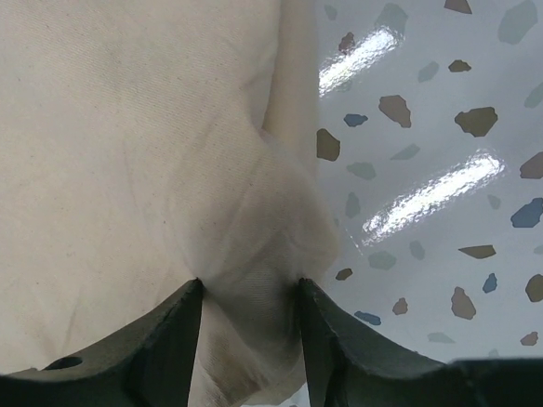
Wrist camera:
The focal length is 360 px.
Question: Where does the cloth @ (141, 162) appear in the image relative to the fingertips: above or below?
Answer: Above

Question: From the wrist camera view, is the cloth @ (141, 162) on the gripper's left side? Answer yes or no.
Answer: Yes

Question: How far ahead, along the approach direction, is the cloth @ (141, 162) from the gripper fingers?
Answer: ~4.3 cm

